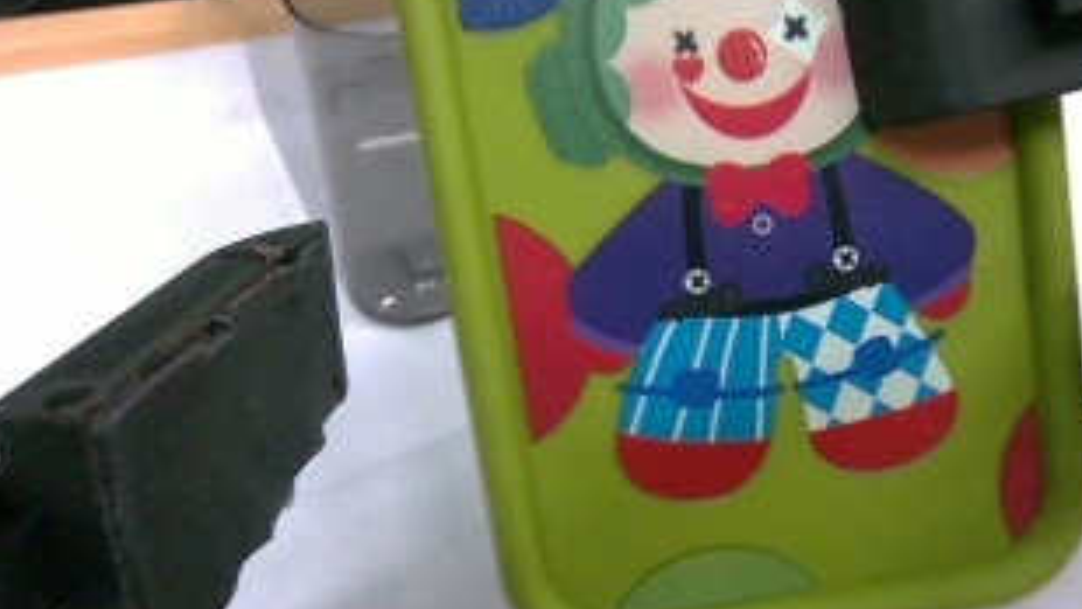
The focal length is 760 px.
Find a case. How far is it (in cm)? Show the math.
Pixel: (765, 295)
Edges: (442, 237), (1063, 182)
Size in the image = √((1063 − 442)² + (237 − 182)²) = 623 px
Actual size ≈ 7.3 cm
Depth = focal length × actual size ÷ size in the image = 760 × 7.3 ÷ 623 = 8.9 cm
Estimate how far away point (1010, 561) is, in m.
0.086
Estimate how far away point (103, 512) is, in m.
0.057
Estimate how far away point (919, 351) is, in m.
0.083
